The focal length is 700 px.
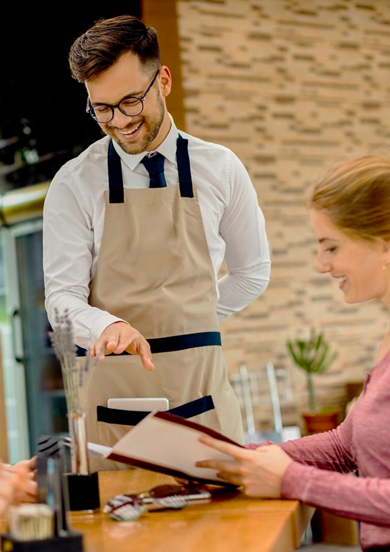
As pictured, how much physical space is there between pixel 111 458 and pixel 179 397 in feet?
1.89

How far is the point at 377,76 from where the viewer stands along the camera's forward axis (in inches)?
239

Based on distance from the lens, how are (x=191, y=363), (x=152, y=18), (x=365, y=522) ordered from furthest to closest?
1. (x=152, y=18)
2. (x=191, y=363)
3. (x=365, y=522)

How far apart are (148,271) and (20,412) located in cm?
461

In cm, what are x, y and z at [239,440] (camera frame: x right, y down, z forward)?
(13, 46, 197)

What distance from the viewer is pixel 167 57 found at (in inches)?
208

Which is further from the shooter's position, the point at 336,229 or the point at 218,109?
the point at 218,109

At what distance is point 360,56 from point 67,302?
16.1 feet

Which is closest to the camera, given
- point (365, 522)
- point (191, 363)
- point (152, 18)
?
point (365, 522)

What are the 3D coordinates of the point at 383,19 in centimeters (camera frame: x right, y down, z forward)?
(166, -226, 616)

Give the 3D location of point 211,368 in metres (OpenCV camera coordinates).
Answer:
(0.04, 0.25, 1.91)

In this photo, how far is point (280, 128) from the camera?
18.7ft

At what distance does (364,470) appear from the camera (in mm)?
1305

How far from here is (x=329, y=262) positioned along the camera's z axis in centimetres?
146

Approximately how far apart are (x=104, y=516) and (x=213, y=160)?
1.16 m

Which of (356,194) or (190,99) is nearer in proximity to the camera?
(356,194)

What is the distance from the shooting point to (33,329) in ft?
19.8

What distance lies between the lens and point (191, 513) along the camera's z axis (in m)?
1.24

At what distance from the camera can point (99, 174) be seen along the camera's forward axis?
6.60 feet

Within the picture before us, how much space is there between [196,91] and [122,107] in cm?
363

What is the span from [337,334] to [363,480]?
4593 mm

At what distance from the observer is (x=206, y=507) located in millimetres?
1268

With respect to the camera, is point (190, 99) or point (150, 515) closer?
point (150, 515)
